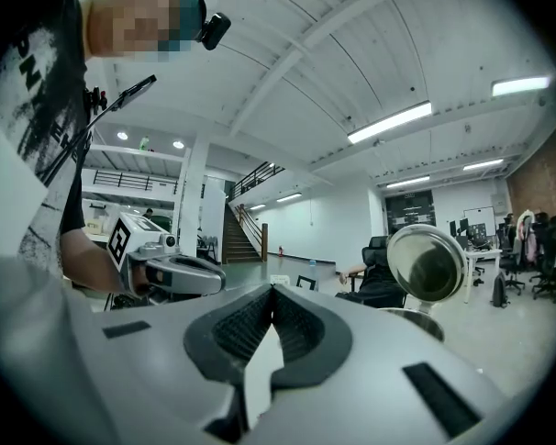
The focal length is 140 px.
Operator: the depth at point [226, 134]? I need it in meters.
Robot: 1.9 m
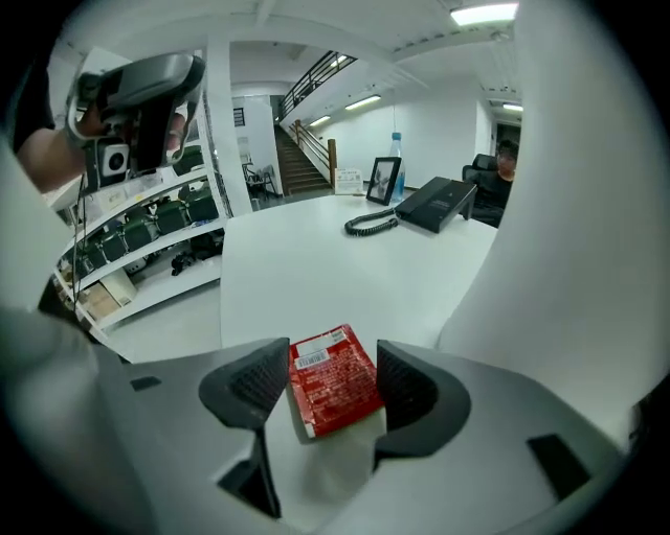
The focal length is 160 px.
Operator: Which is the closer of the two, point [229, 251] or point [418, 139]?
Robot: point [229, 251]
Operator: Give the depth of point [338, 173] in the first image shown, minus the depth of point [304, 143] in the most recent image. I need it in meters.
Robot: -0.6 m
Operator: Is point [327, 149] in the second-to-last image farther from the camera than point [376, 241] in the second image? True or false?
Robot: true
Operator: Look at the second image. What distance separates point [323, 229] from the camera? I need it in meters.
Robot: 0.3 m
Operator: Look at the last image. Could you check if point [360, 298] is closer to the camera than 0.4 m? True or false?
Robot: true
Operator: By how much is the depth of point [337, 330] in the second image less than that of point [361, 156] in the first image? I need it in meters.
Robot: 2.5 m
